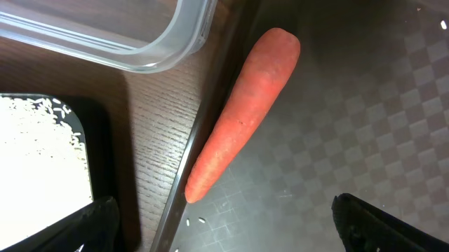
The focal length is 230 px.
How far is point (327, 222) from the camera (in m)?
0.192
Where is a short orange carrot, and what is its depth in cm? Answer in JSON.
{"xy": [271, 59], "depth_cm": 13.5}
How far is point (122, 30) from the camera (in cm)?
16.4
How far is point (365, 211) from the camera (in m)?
0.075
